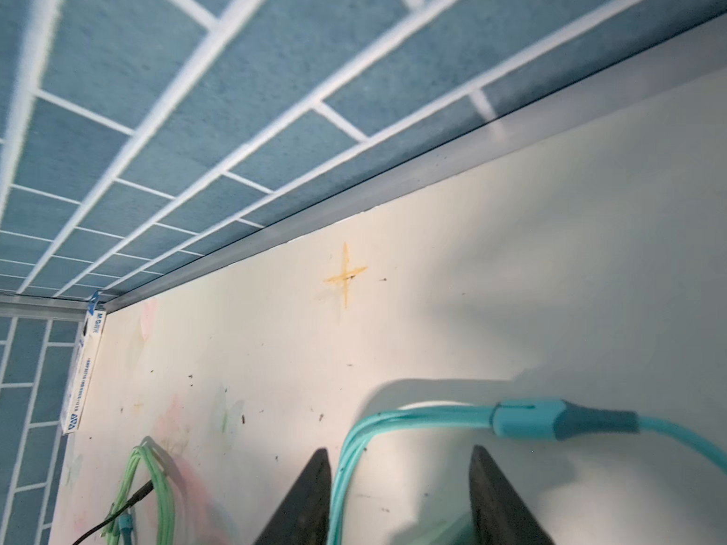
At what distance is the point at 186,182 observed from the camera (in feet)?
0.756

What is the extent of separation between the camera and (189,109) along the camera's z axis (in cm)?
16.5

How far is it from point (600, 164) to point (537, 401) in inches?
3.30

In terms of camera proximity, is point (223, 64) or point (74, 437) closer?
point (223, 64)

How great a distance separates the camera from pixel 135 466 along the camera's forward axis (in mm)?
344

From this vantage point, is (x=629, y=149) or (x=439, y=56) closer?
(x=629, y=149)

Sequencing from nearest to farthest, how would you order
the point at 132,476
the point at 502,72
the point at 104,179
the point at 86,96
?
the point at 502,72, the point at 86,96, the point at 104,179, the point at 132,476

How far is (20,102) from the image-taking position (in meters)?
0.166

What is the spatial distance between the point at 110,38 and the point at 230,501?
247mm

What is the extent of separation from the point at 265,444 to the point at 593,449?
186 millimetres

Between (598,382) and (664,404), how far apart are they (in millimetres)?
17

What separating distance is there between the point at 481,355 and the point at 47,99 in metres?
0.222

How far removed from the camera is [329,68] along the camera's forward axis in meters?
0.138

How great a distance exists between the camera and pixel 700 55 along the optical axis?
105mm

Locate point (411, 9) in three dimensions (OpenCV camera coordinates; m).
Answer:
(0.017, -0.086, 0.113)

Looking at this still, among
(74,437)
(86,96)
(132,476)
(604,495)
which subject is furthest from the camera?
(74,437)

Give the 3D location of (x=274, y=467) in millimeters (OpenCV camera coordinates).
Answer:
(-54, 114, 199)

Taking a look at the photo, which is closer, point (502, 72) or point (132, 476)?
point (502, 72)

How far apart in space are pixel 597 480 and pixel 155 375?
40.2 centimetres

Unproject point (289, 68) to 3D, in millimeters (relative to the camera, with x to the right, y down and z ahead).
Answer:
(-30, -80, 139)

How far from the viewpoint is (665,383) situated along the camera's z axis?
3.32 inches

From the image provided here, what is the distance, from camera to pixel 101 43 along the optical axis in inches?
5.27

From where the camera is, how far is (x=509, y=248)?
12.5 cm
